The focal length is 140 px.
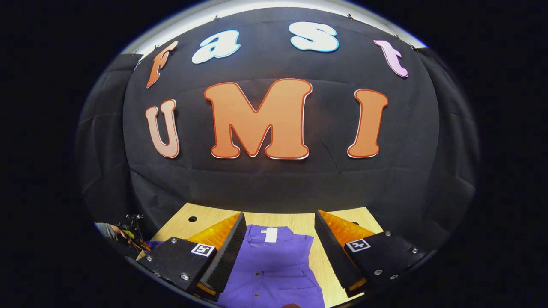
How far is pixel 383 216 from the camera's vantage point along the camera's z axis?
0.659 m

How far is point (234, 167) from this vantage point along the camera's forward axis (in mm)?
520

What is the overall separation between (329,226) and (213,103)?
47.6 centimetres

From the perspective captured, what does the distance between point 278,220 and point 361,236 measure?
62.9 centimetres

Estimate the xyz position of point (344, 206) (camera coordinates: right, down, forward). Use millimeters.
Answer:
(371, 293, 628)

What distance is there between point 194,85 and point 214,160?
0.346 meters

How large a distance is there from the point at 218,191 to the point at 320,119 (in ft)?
1.854

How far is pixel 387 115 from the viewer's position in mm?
376

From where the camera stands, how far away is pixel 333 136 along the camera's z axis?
434 mm

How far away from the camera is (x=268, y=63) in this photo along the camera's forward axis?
335 mm

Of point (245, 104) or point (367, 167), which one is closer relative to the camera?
point (245, 104)

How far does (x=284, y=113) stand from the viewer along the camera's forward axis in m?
0.400

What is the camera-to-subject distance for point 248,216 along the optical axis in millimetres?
665

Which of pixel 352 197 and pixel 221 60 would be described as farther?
pixel 352 197

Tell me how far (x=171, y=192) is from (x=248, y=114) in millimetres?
727

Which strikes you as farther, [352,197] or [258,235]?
[352,197]

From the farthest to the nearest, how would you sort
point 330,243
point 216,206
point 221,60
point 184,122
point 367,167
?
point 216,206, point 367,167, point 184,122, point 221,60, point 330,243

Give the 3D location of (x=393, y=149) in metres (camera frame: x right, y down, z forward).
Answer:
(0.526, -0.044, 0.442)

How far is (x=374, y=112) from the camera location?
376 millimetres

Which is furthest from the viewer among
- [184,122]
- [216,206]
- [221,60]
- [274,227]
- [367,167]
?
[216,206]

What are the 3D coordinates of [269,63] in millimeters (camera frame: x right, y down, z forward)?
(-18, -340, 334)

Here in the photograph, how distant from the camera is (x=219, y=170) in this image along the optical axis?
1.759ft

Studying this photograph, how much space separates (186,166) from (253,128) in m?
0.391
